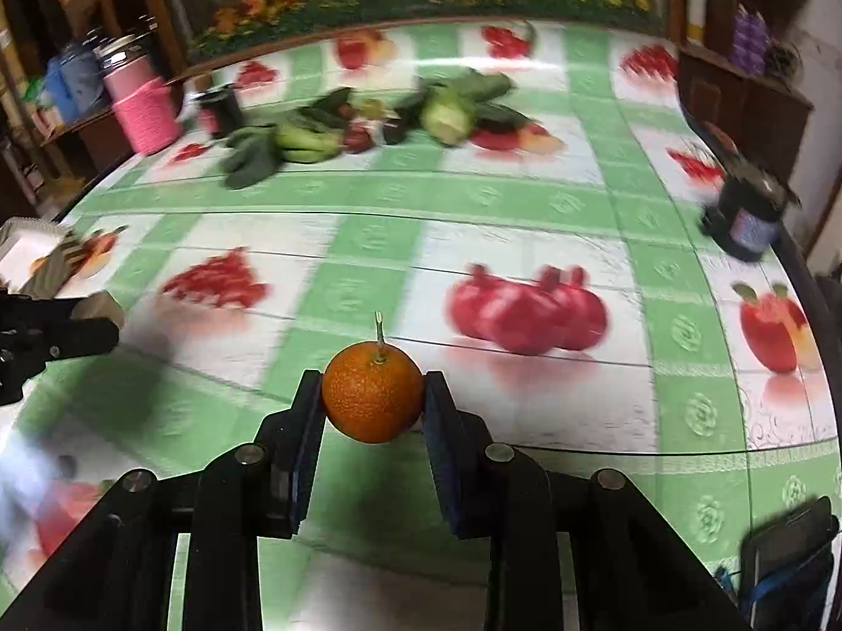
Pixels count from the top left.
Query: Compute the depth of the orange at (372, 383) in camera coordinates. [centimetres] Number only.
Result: 10.0
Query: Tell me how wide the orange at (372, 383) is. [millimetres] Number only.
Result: 28
